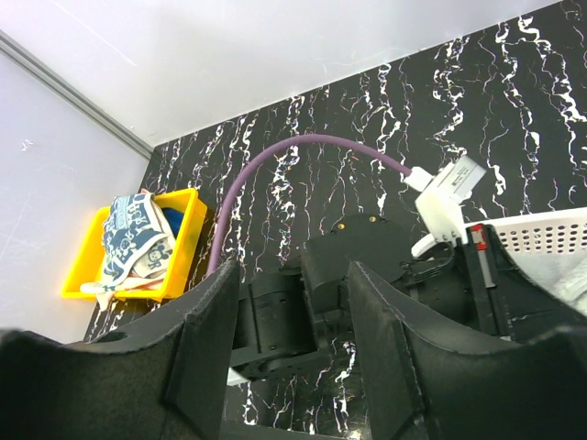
Of the pair the surface at 18,259 and the surface at 202,400, the one farther out is the surface at 18,259.
Straight-line distance, the surface at 261,260 to the surface at 342,418: 30 cm.
The surface at 473,158 and the surface at 18,259 sit about 95 cm from each other.
The estimated depth of the surface at 475,135 from the camera is 58 cm.
The surface at 261,260 has a depth from the camera of 68 cm.
The z-distance from the camera to the surface at 473,158 is 56 cm.
The vector from the surface at 202,400 to the surface at 475,135 has a length of 61 cm.
The surface at 342,418 has a depth from the camera of 48 cm.
